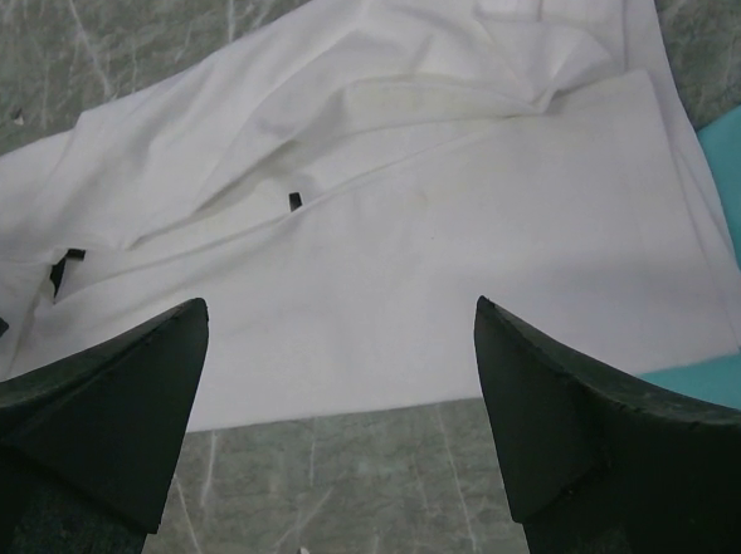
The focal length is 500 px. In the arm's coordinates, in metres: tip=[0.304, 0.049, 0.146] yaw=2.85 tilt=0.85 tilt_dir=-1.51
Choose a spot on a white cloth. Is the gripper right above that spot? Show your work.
White cloth: at (469, 114)
Where the gripper would land: (439, 262)
Gap right in the picture ≈ 0.016 m
Gap up in the picture ≈ 0.080 m
Picture right, in the arm's axes = (cos(yaw), sin(yaw)) = (cos(2.85), sin(2.85)) = (-0.958, 0.287)
Picture up, in the arm's axes = (-sin(yaw), cos(yaw)) = (-0.287, -0.958)
Move = gap right * picture right + gap up * picture up = 0.016 * (-0.958, 0.287) + 0.080 * (-0.287, -0.958) = (-0.038, -0.072) m
Target = tip + move = (0.304, 0.049) + (-0.038, -0.072) = (0.266, -0.023) m
Length of the move = sqrt((-0.038)^2 + (-0.072)^2) = 0.081 m
Lined up (within 0.02 m)? 0.081 >= 0.02, so no
